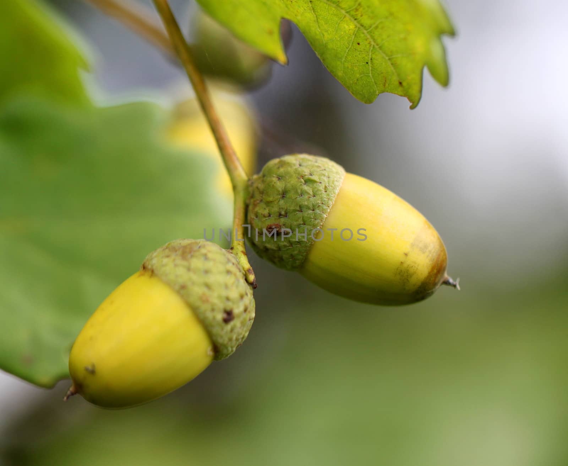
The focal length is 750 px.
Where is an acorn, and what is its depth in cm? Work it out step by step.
Pixel: (344, 232)
Endpoints: (250, 186), (457, 286)
Size in pixels = sqrt((457 - 250)^2 + (286 - 186)^2) = 230 px
Real size ≈ 2.8 cm
Depth = focal length * real size / size in pixels = 750 * 2.8 / 230 = 9.1 cm
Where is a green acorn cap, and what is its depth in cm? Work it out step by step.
Pixel: (208, 288)
Endpoints: (171, 241), (245, 338)
Size in pixels = sqrt((245 - 171)^2 + (338 - 241)^2) = 122 px
Real size ≈ 1.4 cm
Depth = focal length * real size / size in pixels = 750 * 1.4 / 122 = 8.6 cm
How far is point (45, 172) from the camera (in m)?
0.119
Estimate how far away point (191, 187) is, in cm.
12.2
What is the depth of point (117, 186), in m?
0.120
